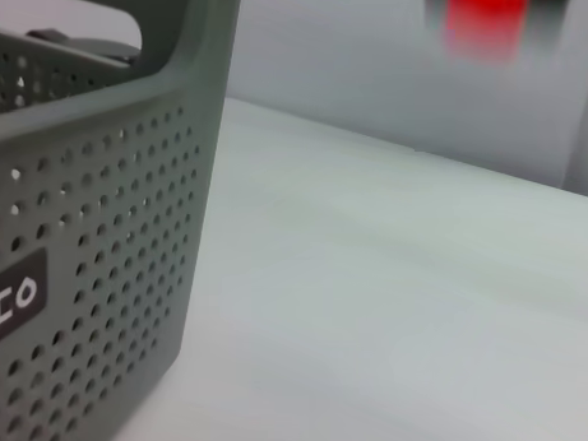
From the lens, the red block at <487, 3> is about 0.78 m away.
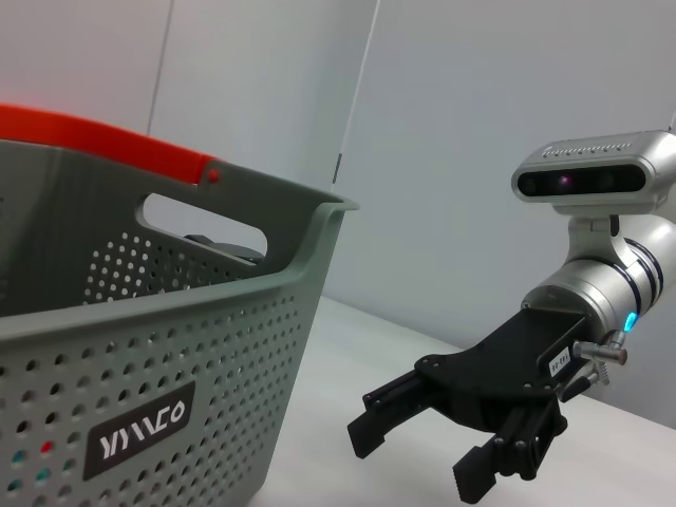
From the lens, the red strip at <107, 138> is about 0.48 m away.
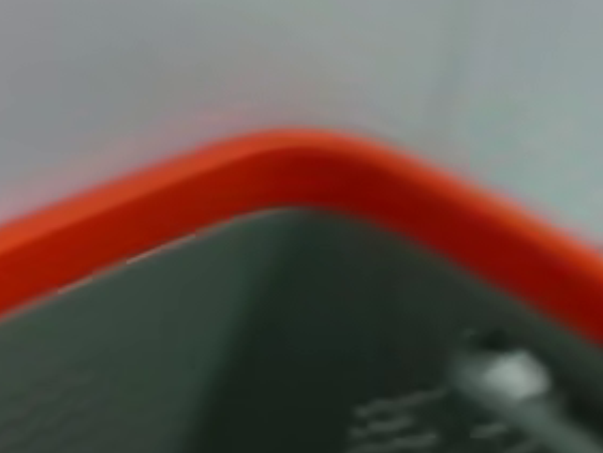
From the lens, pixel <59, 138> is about 0.34 m away.
